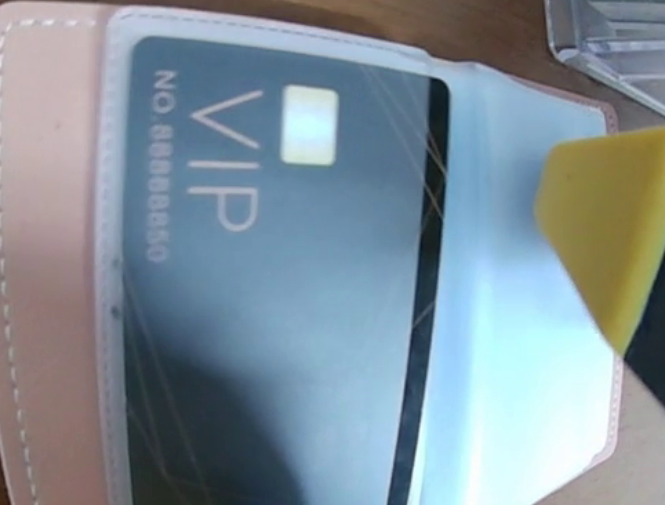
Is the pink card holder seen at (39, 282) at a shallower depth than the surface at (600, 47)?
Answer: yes
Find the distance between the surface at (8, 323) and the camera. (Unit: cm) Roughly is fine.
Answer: around 7 cm
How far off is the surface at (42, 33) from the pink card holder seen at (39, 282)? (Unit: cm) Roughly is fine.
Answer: around 3 cm
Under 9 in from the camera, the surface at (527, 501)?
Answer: yes
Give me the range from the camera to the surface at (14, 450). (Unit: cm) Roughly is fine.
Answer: around 7 cm
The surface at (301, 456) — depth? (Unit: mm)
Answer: around 93 mm
